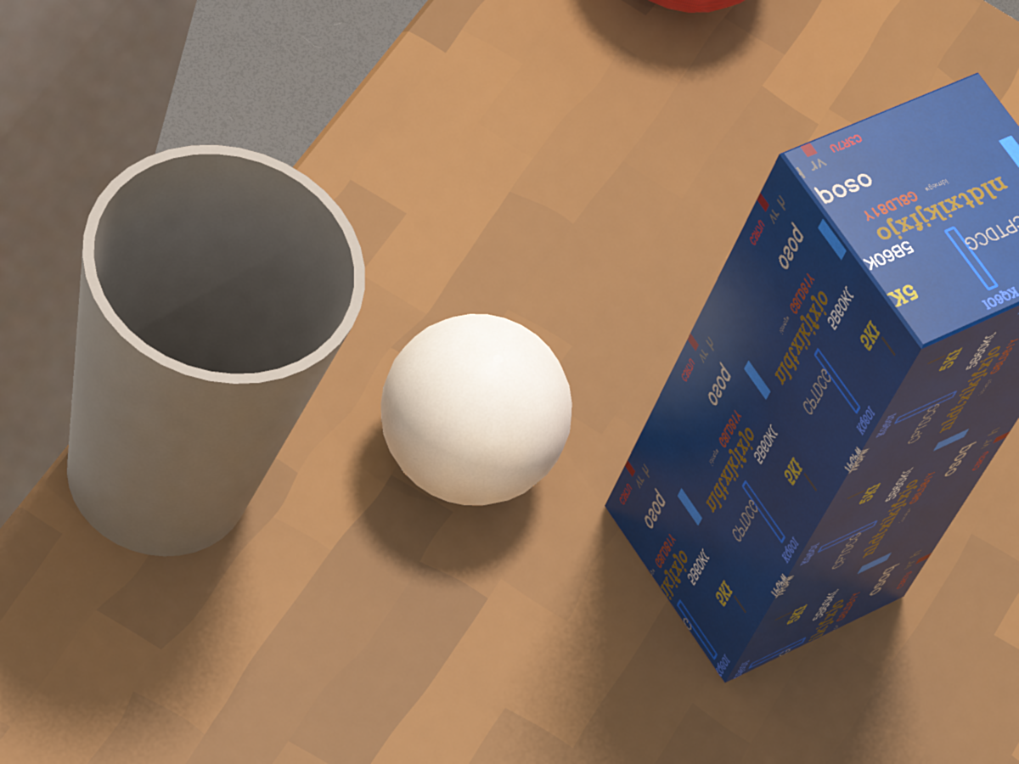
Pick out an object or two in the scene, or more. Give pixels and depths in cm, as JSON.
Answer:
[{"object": "ball", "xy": [475, 409], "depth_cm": 115.2}]

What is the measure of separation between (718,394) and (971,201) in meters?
0.10

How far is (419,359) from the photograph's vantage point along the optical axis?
3.815 feet

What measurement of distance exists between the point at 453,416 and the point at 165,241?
0.10 metres

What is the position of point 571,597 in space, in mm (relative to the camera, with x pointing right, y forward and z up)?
(19, 1187, -64)

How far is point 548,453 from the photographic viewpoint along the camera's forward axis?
1.17 metres

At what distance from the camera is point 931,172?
106.1cm

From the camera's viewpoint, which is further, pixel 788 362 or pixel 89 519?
pixel 89 519

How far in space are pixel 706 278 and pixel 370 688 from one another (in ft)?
0.63

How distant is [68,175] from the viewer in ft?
5.12

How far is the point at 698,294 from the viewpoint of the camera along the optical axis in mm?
1258

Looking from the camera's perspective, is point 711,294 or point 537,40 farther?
point 537,40

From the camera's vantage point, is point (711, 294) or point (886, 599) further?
point (886, 599)

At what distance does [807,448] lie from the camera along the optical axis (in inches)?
43.13

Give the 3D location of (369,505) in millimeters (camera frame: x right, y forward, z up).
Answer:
(-42, 1188, -37)

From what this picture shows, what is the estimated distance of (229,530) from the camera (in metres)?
1.17

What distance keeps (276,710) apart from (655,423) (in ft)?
0.46

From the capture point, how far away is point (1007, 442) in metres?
1.25
